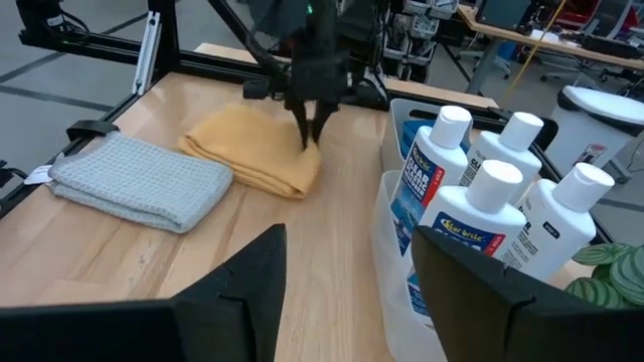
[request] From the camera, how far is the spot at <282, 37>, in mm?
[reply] About 331 mm.
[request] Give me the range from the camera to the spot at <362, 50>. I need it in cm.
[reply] About 58.3 cm.
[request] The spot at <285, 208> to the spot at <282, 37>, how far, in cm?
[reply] About 19.9 cm.
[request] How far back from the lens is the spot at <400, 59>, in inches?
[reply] About 86.0 in.
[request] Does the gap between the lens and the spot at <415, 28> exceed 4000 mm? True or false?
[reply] False.
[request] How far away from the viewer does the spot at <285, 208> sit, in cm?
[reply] About 41.4 cm.
